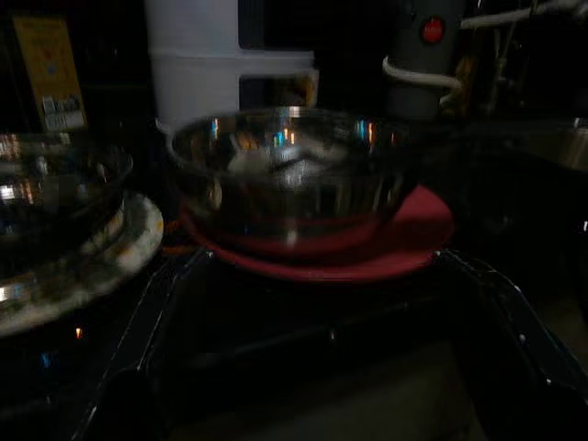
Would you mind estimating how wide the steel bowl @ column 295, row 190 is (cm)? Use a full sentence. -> Edge to edge, the steel bowl @ column 295, row 190 spans 14.2 centimetres.
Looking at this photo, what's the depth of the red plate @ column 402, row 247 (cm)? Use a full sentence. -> The red plate @ column 402, row 247 sits 26.0 centimetres from the camera.
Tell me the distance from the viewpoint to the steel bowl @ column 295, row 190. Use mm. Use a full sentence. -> The camera is separated from the steel bowl @ column 295, row 190 by 190 millimetres.
